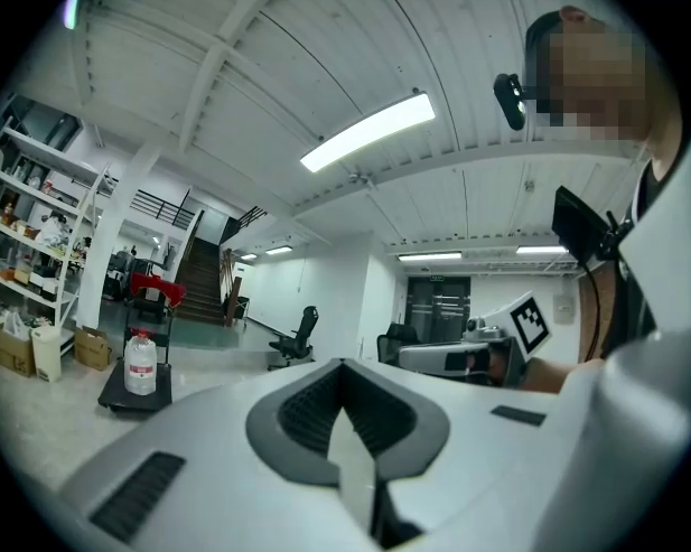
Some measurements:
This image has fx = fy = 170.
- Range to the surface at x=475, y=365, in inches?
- Its depth is about 5.7 in.
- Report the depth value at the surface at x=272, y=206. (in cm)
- Estimated at 261.1 cm.
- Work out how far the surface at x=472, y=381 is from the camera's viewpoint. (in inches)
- The depth is 6.0 in.
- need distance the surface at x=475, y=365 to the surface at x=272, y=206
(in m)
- About 3.100 m.
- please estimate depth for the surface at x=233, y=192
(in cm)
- Somewhere near 216.6 cm.
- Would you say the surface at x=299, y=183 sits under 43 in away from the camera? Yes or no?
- no
